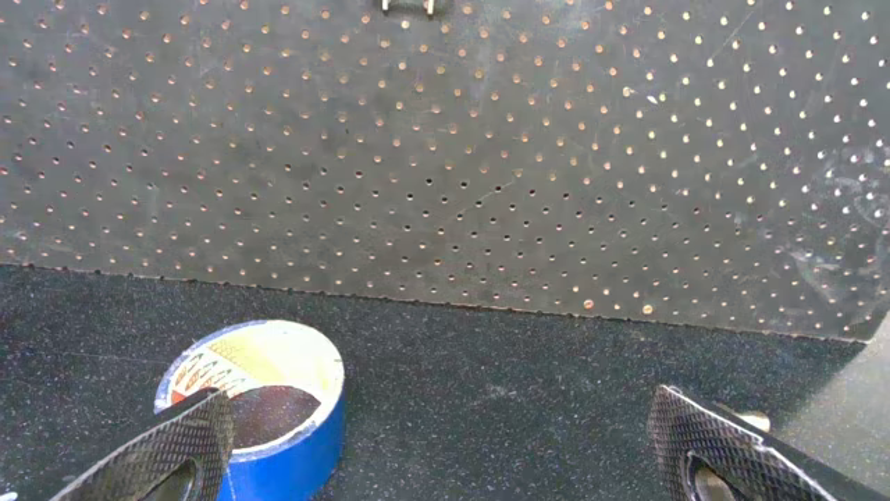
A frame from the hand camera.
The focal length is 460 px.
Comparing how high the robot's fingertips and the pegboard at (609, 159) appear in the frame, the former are lower.
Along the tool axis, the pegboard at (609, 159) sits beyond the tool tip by 25 centimeters.
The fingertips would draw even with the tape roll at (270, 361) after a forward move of 14 centimeters.
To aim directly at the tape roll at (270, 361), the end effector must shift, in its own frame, down.
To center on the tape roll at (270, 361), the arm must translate left.
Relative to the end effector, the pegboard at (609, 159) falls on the right.
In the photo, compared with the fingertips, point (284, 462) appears lower.
